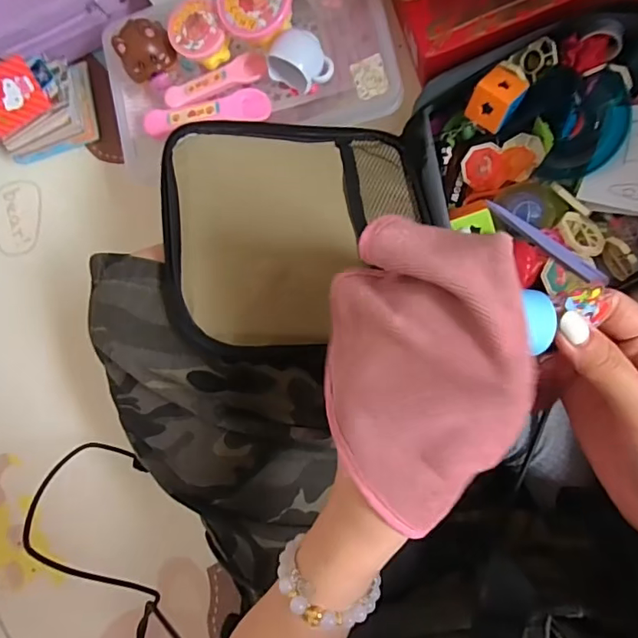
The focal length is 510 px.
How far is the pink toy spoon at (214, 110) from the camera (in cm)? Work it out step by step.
Edge pixels: (142, 122), (271, 102)
Real size across the line of sight ≈ 12.4 cm
Size in pixels = √((271 − 142)² + (122 − 102)²) = 131 px
Distance = focal length × real size / size in pixels = 510 × 12.4 / 131 = 48.3 cm
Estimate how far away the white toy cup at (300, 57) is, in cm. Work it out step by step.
Edge pixels: (288, 29), (323, 84)
Real size across the line of sight ≈ 5.8 cm
Size in pixels = √((323 − 288)² + (84 − 29)²) = 65 px
Distance = focal length × real size / size in pixels = 510 × 5.8 / 65 = 45.5 cm
